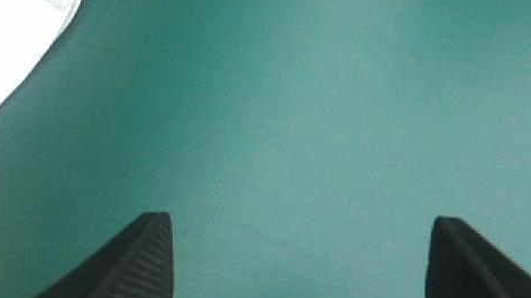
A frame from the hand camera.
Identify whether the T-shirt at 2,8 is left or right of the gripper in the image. Confirmed: left.
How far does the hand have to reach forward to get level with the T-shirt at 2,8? Estimated 29.1 cm.
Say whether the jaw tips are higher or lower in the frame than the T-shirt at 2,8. The jaw tips are lower in the frame.
